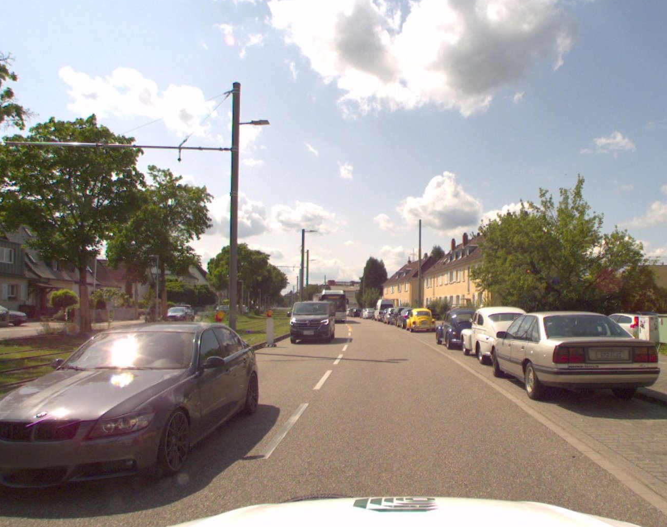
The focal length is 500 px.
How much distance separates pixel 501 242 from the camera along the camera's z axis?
36.1 meters

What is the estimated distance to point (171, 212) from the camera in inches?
1408

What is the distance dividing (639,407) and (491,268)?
29771mm

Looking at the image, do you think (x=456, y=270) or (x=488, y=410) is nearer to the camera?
(x=488, y=410)

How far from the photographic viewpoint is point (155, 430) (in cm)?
473

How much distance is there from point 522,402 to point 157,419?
216 inches

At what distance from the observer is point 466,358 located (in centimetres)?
1417

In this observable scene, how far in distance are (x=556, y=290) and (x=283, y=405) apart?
31.8 metres

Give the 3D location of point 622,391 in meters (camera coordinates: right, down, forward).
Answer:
(4.70, 2.04, 7.51)

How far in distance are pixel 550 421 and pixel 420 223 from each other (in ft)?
154

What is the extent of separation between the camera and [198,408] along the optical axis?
17.5ft

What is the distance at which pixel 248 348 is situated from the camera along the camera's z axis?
25.3ft

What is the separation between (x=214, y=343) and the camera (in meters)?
6.52

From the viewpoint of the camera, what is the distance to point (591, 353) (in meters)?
6.78

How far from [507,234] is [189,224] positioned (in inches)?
919

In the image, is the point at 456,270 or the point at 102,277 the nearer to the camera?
the point at 456,270

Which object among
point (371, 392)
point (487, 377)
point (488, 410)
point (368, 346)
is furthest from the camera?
point (368, 346)

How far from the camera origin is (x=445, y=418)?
21.9 ft

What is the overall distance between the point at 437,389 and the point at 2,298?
4283cm

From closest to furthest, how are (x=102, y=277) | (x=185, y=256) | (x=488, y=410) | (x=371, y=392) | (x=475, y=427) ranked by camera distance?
(x=475, y=427)
(x=488, y=410)
(x=371, y=392)
(x=185, y=256)
(x=102, y=277)

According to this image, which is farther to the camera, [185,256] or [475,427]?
[185,256]

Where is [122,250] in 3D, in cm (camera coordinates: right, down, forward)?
(-1381, -75, 3534)

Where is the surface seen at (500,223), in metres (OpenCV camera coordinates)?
(12.71, -2.91, 36.80)
